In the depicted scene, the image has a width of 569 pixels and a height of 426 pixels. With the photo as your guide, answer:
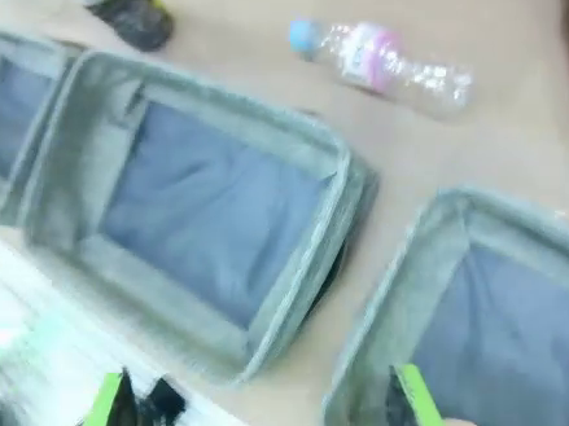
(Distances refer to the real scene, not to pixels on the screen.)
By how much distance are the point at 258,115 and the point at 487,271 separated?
0.750 ft

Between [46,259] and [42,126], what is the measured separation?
145 millimetres

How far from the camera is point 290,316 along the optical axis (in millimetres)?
342

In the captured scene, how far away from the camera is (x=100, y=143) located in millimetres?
478

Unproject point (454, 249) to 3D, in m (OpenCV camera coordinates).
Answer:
(0.140, 0.028, 0.369)

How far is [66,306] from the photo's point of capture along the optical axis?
68.2 centimetres

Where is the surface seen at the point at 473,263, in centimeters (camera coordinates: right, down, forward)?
(15.7, 3.9, 36.7)

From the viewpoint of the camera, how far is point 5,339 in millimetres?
712

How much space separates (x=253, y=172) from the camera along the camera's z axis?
1.463ft

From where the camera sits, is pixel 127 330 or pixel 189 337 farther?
pixel 189 337

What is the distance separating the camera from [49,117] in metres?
0.455

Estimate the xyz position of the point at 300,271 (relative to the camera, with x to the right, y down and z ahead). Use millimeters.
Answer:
(11, 41, 329)

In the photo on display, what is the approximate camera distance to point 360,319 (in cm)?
40.3

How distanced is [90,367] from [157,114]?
0.417 m

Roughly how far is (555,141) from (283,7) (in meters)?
0.301

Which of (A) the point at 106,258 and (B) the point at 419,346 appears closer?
(B) the point at 419,346

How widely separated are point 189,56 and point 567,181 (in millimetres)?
402

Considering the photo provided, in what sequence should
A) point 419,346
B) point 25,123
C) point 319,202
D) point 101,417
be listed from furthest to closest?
1. point 25,123
2. point 319,202
3. point 419,346
4. point 101,417

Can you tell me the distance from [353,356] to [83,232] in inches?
13.02

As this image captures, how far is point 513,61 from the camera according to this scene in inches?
15.28

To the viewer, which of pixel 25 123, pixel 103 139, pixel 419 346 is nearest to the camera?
pixel 419 346

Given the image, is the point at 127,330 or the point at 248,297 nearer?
the point at 127,330

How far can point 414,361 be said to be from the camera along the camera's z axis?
14.71 inches
